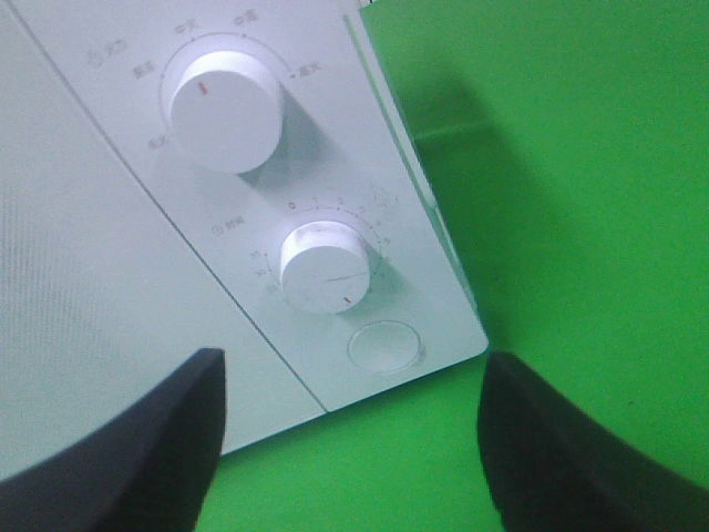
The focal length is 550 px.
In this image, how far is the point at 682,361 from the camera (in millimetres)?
247

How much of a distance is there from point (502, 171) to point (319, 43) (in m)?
0.265

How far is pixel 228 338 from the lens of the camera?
255 mm

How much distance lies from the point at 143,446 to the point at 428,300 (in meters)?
0.184

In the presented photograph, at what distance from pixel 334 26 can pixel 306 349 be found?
5.71 inches

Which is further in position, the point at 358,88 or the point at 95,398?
the point at 95,398

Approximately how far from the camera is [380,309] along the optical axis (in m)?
0.250

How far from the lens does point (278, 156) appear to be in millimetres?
205

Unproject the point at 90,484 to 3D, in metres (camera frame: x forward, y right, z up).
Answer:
(0.066, -0.031, -0.028)

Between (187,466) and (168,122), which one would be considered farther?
(168,122)

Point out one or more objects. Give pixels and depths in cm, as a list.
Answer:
- round button [386, 344]: 26.2 cm

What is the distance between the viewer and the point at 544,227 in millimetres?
352

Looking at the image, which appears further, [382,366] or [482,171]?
[482,171]

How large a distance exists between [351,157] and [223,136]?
4.9 centimetres

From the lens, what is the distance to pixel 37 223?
0.217 m

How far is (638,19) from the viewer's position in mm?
511

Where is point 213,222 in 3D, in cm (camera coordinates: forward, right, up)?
(22.0, -5.6, 0.9)

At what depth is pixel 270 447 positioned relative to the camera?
1.022 feet
